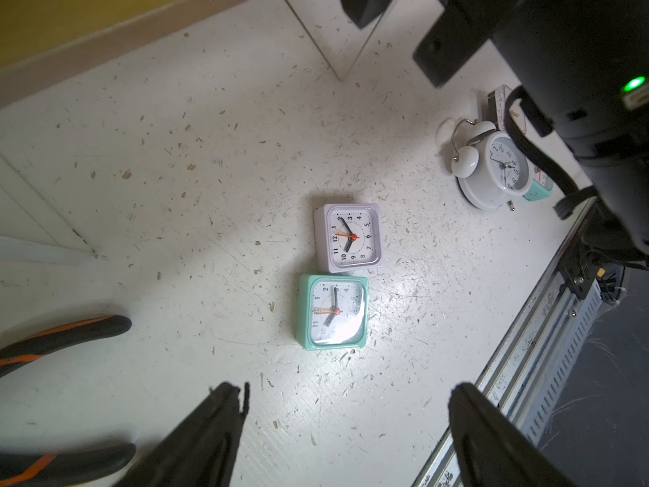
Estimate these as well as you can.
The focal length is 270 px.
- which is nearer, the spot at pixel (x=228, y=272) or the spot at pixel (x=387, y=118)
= spot at pixel (x=228, y=272)
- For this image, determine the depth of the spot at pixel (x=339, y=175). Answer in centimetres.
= 28.4
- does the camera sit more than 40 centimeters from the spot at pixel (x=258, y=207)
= no
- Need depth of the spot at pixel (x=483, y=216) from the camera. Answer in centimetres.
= 35.0
